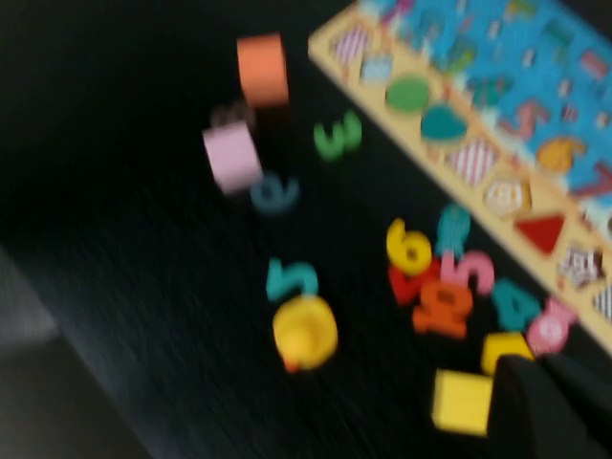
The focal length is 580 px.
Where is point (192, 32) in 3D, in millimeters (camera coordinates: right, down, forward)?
(-97, -187, 533)

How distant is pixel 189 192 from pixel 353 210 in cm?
13.9

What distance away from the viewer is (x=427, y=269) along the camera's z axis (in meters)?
0.449

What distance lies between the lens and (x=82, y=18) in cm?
55.0

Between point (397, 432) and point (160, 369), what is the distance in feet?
0.608

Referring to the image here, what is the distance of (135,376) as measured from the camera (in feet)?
1.480

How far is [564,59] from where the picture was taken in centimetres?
49.9

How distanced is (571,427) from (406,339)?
358 mm

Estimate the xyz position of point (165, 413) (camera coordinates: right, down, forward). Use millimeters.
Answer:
(-100, 134, 440)

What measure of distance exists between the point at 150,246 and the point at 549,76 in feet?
1.200

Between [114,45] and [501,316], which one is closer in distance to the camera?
[501,316]

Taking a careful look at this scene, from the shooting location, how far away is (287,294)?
0.457 metres

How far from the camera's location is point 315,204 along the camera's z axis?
1.565 feet

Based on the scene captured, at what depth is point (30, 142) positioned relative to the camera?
1.704 feet

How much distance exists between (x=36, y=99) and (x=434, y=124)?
35.7cm

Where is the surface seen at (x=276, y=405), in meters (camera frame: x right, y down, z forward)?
(-0.016, 0.127, 0.433)

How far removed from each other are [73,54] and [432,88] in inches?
12.96

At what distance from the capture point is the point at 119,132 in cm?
51.3

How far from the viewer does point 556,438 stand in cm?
8.3
